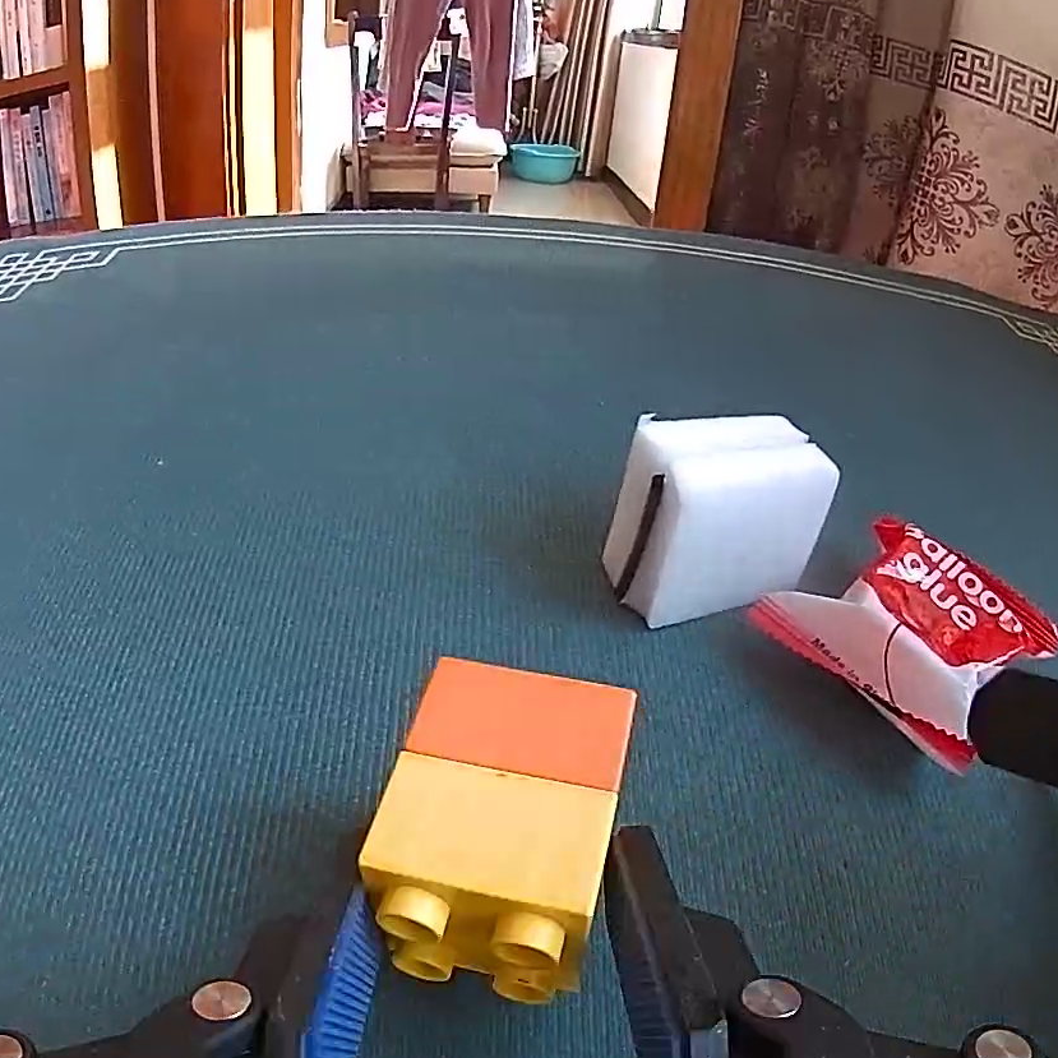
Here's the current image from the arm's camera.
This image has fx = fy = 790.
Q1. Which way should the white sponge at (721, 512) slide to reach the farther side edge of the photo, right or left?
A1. left

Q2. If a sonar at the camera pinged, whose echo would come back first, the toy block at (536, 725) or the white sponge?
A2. the toy block

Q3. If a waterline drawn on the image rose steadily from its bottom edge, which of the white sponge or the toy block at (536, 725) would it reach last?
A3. the white sponge

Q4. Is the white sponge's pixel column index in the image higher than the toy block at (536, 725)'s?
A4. yes

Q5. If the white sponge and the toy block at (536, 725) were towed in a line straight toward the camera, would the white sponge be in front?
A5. no

